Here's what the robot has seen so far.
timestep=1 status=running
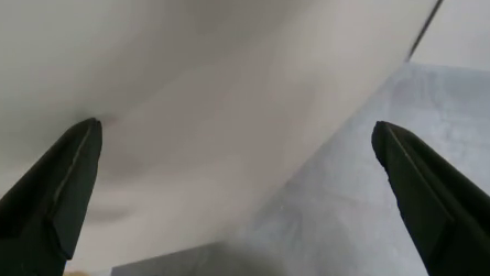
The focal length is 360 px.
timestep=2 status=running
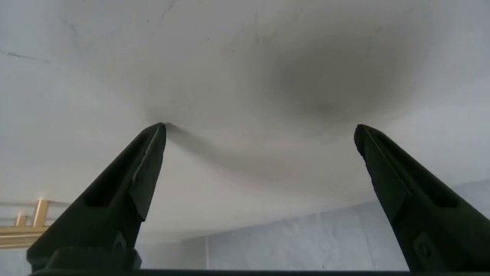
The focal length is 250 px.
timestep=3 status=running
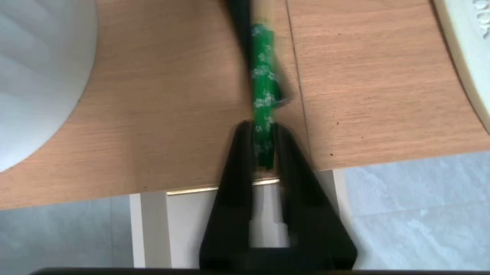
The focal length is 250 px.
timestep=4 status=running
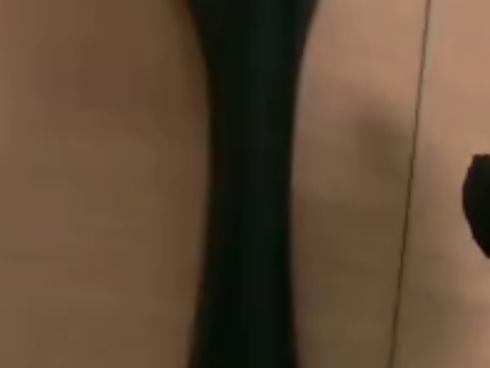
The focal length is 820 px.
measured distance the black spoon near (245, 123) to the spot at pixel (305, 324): 0.042 meters.
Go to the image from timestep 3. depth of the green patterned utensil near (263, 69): 0.131 meters.
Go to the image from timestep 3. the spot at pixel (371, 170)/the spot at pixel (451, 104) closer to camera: The spot at pixel (451, 104).
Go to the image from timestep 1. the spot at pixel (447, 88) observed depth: 0.650 meters.
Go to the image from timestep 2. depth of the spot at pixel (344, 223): 0.578 meters.
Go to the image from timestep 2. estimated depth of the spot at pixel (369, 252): 0.530 meters.
